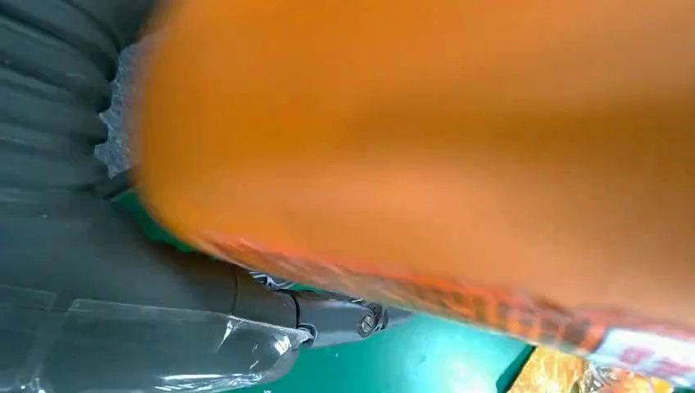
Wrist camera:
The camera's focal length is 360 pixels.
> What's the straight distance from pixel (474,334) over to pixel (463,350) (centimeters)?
1.7 centimetres
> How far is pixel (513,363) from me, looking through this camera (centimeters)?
36.0 centimetres
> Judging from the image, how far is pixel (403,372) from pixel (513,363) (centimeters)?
16.4 centimetres
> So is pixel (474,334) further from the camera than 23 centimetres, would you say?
yes
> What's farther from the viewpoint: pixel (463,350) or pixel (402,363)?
pixel (463,350)
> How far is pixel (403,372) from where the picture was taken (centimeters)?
26.6 centimetres
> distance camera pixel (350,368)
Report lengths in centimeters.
23.4 centimetres
